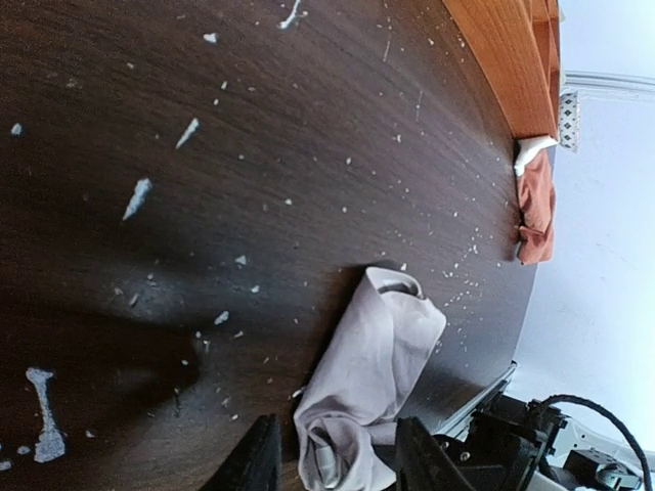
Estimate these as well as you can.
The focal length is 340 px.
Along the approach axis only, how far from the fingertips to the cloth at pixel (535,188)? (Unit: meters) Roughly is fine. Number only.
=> 0.31
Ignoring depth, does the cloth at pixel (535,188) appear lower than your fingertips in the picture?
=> no
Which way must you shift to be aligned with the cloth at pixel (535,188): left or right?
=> right
